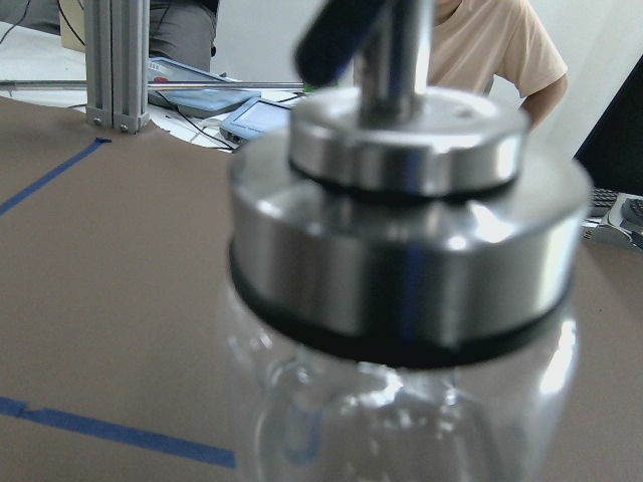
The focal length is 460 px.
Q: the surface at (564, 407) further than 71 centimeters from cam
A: No.
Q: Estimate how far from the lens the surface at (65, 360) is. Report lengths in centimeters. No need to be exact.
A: 29 centimeters.
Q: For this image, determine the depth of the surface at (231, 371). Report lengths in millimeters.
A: 305 millimeters.
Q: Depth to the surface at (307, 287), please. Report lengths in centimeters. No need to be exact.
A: 27 centimeters.
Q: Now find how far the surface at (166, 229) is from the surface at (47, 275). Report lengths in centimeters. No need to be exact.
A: 11 centimeters.
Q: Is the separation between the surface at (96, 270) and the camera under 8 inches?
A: No.
